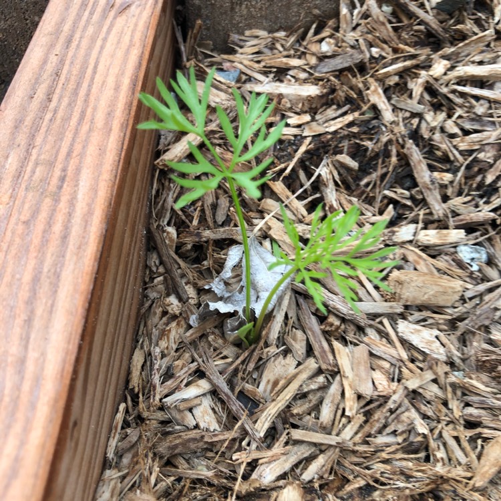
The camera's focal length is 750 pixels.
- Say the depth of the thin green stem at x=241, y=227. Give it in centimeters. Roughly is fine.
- 25 centimeters from the camera.
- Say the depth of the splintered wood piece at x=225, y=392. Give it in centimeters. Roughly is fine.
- 29 centimeters from the camera.
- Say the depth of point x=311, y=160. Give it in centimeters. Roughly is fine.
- 32 centimeters from the camera.
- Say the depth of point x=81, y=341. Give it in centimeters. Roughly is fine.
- 23 centimeters from the camera.
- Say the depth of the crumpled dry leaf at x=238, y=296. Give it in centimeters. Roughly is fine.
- 30 centimeters from the camera.
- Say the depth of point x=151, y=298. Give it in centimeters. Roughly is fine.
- 30 centimeters from the camera.
